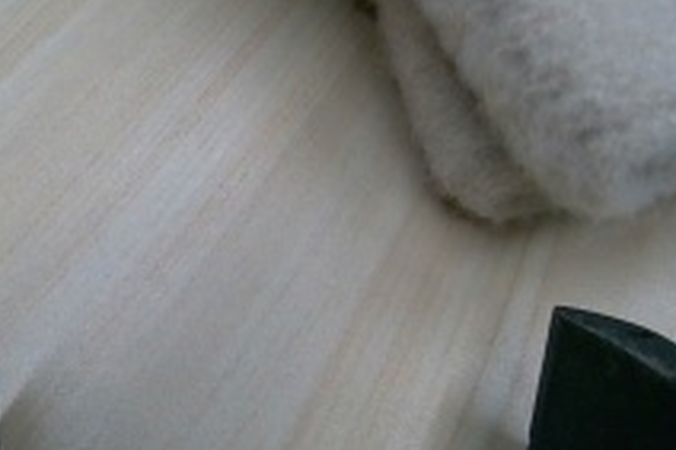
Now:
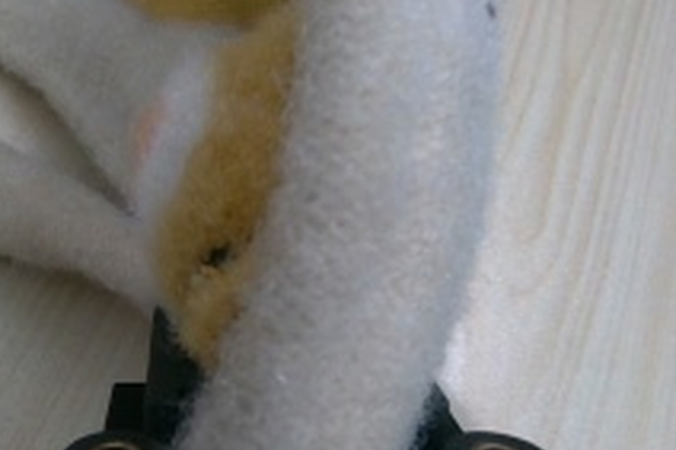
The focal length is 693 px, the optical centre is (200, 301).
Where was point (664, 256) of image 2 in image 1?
out of view
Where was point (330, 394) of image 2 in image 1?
out of view
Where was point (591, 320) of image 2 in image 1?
out of view
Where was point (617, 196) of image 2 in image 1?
out of view
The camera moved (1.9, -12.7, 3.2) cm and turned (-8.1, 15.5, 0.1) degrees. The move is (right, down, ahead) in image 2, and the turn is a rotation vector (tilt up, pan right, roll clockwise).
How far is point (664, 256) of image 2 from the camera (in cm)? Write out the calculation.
Match in image 1: out of view, so can't triangulate
Depth ≈ 16.9 cm
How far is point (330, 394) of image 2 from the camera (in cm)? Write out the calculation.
Match in image 1: out of view, so can't triangulate
Depth ≈ 6.8 cm
